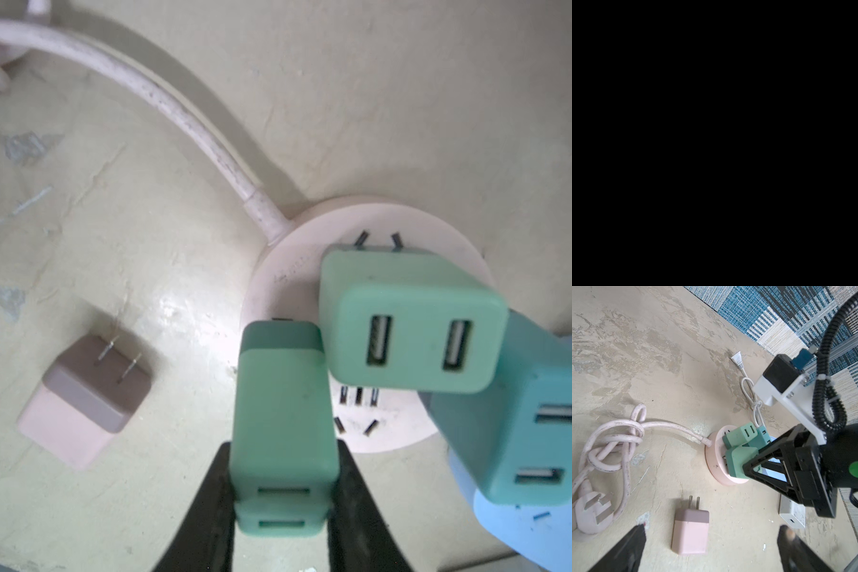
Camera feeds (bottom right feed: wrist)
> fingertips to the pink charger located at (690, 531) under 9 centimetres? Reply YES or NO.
NO
